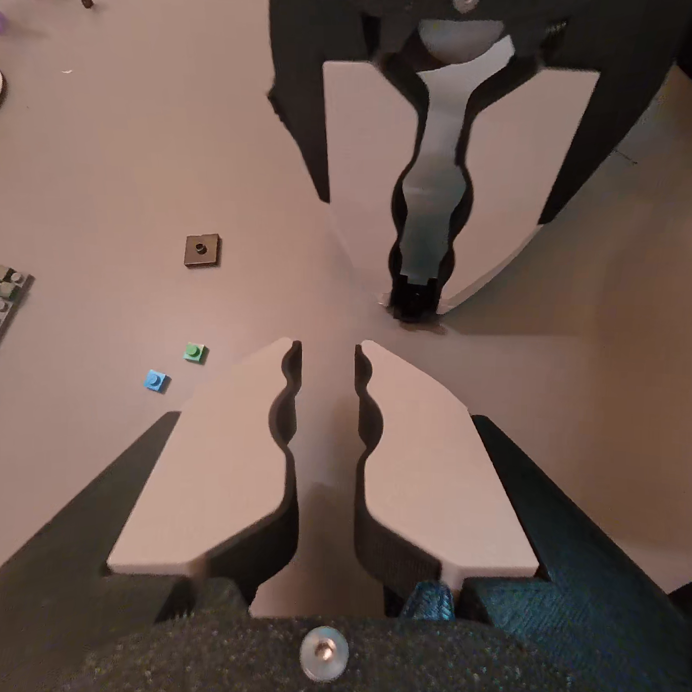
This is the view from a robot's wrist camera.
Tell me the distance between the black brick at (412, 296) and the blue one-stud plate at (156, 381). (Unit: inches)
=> Somewhere around 4.6 in.
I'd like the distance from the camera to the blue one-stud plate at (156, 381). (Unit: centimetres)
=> Depth: 17.4 cm.
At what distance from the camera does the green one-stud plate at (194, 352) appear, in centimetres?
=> Its depth is about 17.8 cm.
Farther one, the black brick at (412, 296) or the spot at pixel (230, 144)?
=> It's the spot at pixel (230, 144).
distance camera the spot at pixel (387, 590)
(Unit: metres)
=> I'd estimate 0.142 m.
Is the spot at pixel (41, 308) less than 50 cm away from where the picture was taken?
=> Yep.
